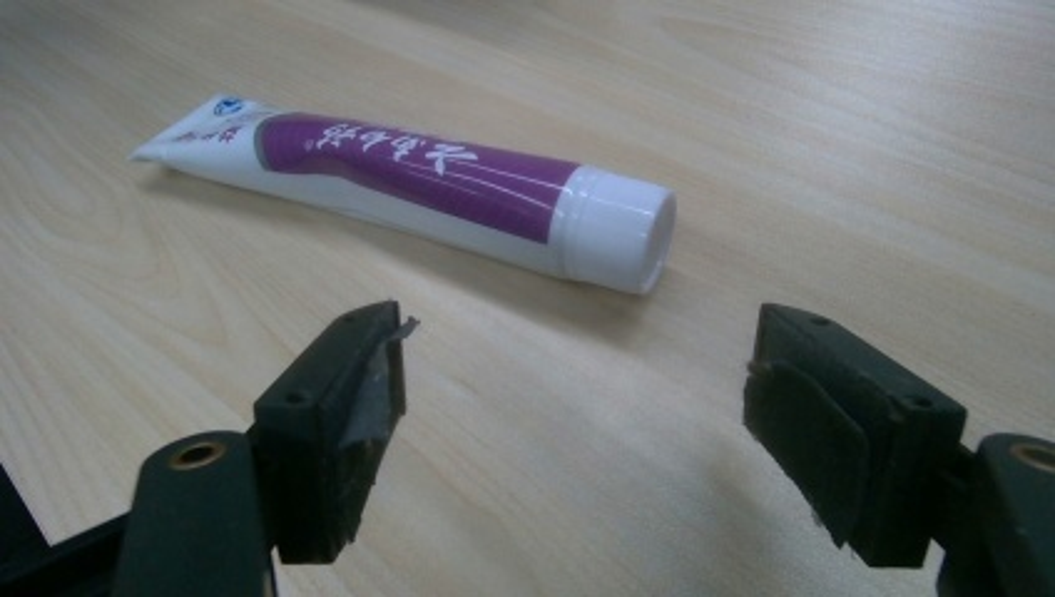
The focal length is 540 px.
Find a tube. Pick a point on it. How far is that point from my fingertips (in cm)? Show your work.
Where the fingertips would meet: at (569, 330), depth ≈ 11.2 cm
Tube: at (411, 187), depth ≈ 14.6 cm
Ahead = object depth - fingertip depth = 14.6 - 11.2 = 3.4 cm
Right of the fingertips ≈ -4.0 cm
Down from the fingertips ≈ -3.6 cm
Distance = √(ahead² + right² + down²) = √(3.4² + (-4.0)² + (-3.6)²) = 6.4 cm
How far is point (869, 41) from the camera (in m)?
0.190
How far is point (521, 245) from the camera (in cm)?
13.5
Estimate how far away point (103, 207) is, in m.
0.208
